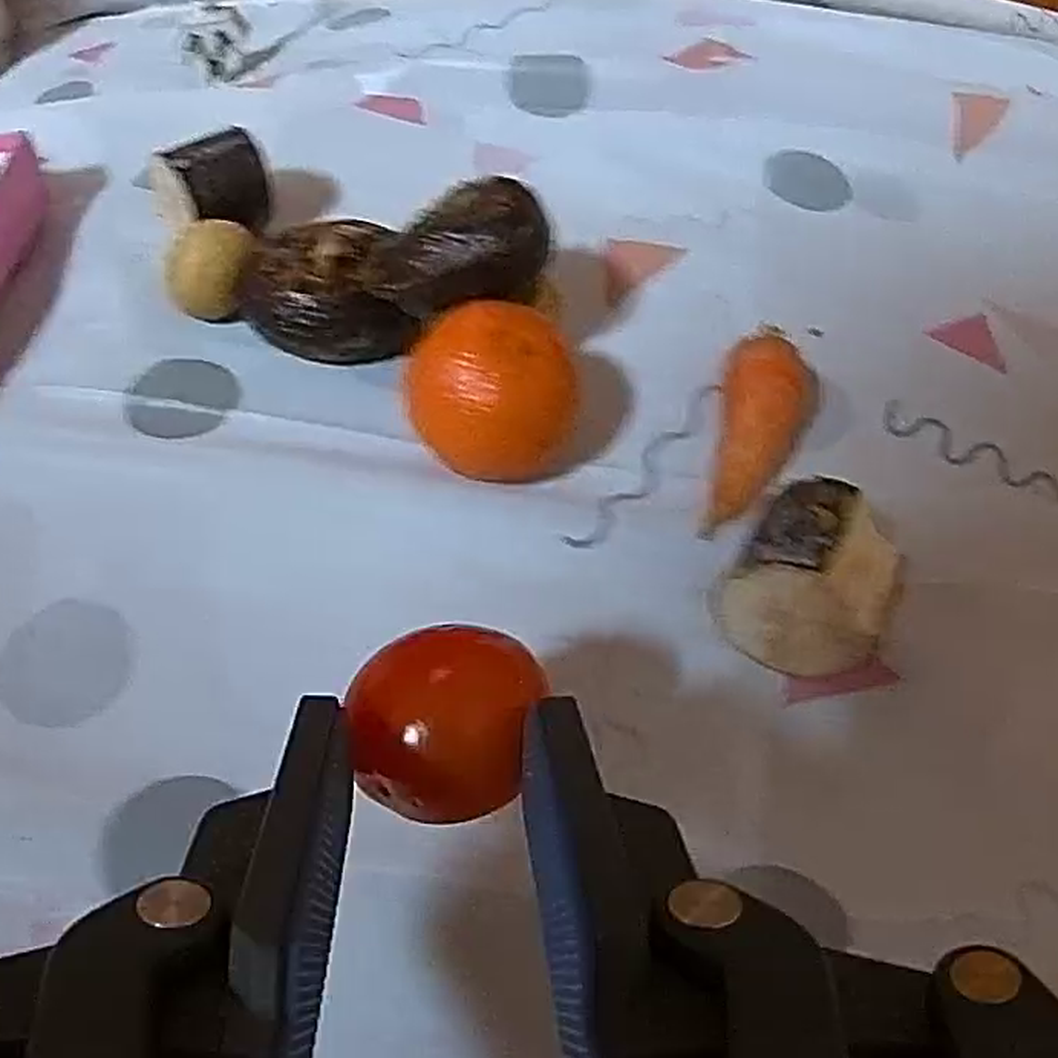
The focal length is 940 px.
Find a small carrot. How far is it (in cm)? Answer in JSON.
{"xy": [764, 388], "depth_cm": 21.3}
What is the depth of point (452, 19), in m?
0.399
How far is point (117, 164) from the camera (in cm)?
32.7
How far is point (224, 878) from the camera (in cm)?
8.5
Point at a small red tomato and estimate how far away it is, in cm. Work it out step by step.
Pixel: (434, 705)
Edge pixels: (410, 818), (466, 624)
Apparent span = √((466 - 410)² + (818 - 624)²) = 202 px
Actual span ≈ 2.9 cm
Depth = focal length × actual span / apparent span = 940 × 2.9 / 202 = 13.5 cm
